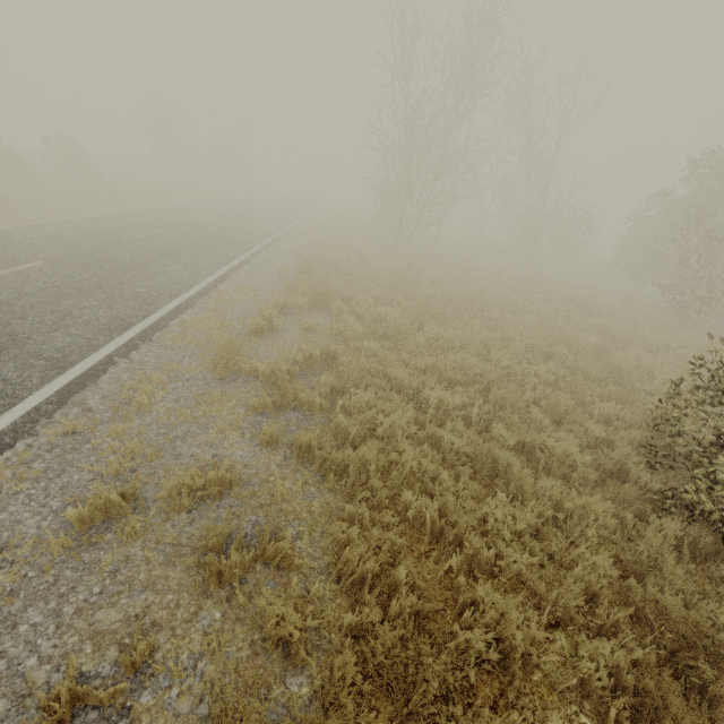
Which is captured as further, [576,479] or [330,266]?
[330,266]

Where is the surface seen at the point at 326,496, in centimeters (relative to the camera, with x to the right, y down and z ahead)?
(-42, 157, 424)

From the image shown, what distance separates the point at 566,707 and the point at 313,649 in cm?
201

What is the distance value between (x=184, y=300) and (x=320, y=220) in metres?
20.7

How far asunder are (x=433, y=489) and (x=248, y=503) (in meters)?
2.24

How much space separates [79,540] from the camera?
3.17 metres

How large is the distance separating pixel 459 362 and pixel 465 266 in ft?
37.7

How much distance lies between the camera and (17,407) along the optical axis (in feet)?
14.4

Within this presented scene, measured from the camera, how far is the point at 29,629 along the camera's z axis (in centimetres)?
262

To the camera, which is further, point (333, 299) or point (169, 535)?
point (333, 299)

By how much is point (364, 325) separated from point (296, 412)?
3978 mm

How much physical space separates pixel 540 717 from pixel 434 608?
0.95 metres

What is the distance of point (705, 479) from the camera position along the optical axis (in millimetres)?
4172

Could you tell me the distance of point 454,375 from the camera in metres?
6.92

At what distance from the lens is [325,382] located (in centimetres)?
595

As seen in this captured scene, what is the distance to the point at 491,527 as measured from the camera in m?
3.89

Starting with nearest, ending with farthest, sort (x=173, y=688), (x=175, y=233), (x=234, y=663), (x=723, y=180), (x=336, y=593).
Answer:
(x=173, y=688), (x=234, y=663), (x=336, y=593), (x=175, y=233), (x=723, y=180)

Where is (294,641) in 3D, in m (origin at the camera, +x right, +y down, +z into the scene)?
(-0.51, 2.14, 2.77)

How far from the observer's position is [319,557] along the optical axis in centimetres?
355

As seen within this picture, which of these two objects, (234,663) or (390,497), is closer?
(234,663)

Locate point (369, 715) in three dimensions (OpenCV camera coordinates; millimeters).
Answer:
(51, 2432, 2490)

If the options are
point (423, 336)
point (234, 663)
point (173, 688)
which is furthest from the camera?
point (423, 336)

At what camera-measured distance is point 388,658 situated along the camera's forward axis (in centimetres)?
269
